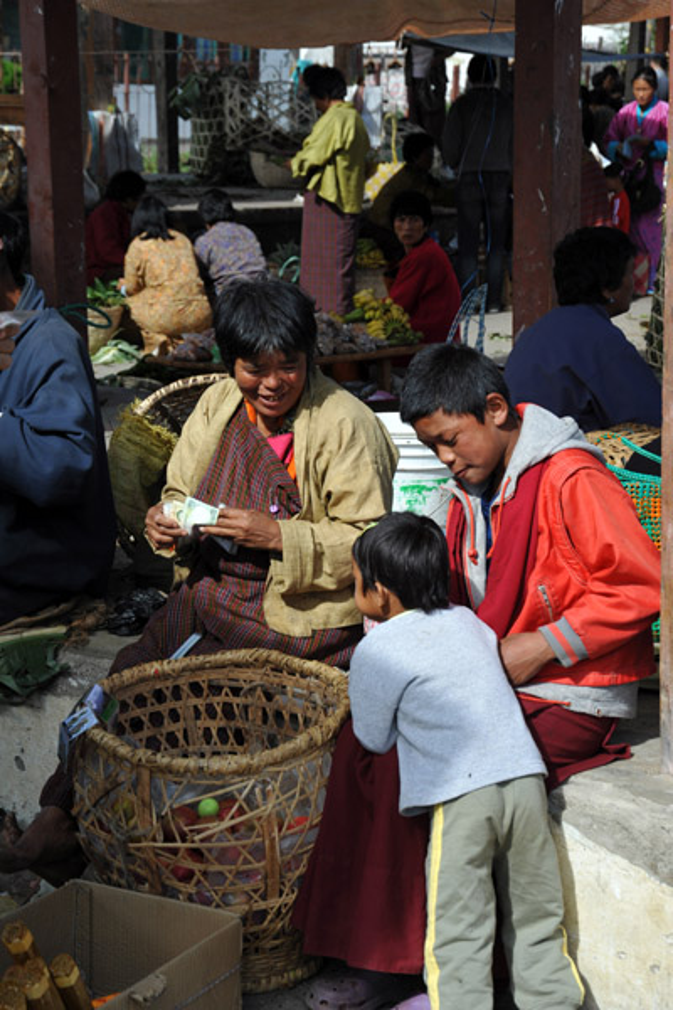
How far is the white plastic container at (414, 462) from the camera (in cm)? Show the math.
Edge pixels: (379, 412), (443, 525)
Actual size ≈ 36.2 cm
Size in pixels = sqrt((443 - 379)^2 + (525 - 412)^2) = 130 px
Focal length ≈ 1250 px
Depth = focal length * actual size / size in pixels = 1250 * 36.2 / 130 = 348.1 cm
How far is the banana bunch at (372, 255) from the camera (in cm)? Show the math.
Edge pixels: (366, 238), (366, 268)
Actual size ≈ 24.0 cm
Size in pixels = 268 - 238 = 30 px
Depth = focal length * actual size / size in pixels = 1250 * 24.0 / 30 = 1000.0 cm
